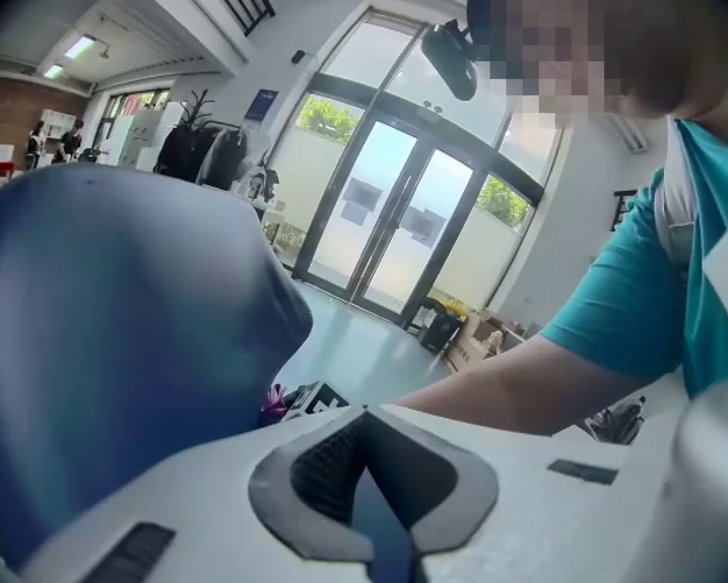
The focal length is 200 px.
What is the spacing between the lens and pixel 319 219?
260.5 cm

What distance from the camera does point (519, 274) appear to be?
232.6 cm

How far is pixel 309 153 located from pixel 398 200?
4.444ft

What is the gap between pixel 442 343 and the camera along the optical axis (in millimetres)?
2542

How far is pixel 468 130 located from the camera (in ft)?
7.393

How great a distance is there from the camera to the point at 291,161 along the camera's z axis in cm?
247.1

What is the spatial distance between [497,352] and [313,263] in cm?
247.7

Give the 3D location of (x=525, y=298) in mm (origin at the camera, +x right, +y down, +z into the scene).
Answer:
(2219, 78, 2383)

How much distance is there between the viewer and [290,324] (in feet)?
1.079

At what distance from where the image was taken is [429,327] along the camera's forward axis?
99.22 inches

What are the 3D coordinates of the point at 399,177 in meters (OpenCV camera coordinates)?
(0.451, -1.473, 2.462)

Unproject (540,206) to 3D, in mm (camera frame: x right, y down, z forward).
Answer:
(2488, -1242, 2267)

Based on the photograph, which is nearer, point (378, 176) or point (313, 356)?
point (313, 356)

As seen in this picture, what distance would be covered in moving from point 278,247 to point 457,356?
2.746 m

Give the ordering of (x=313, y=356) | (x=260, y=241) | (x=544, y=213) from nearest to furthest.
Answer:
(x=260, y=241) → (x=313, y=356) → (x=544, y=213)

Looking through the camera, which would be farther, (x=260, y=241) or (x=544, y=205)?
(x=544, y=205)

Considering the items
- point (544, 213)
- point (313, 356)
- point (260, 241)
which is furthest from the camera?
point (544, 213)

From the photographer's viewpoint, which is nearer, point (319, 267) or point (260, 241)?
point (260, 241)

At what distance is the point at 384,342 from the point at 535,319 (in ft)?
7.421

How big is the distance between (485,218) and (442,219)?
61.7 cm

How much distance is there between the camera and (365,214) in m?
2.590

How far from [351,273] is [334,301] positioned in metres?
0.457

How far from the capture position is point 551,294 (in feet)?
7.645
